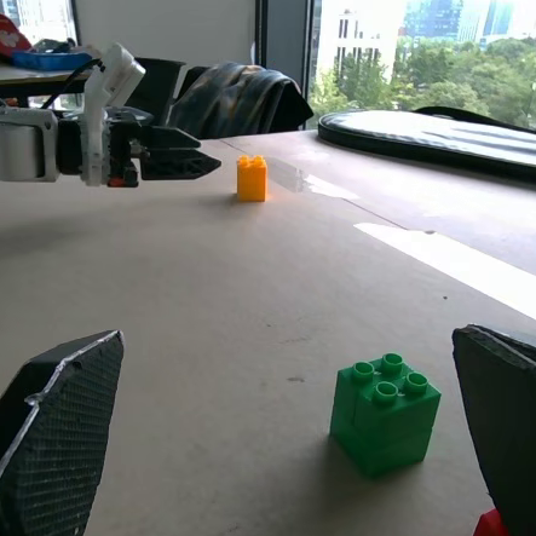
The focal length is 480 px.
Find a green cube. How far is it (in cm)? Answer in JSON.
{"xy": [386, 404], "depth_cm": 18.8}
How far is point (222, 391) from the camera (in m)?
0.251
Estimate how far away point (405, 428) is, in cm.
19.4
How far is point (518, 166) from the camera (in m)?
0.574
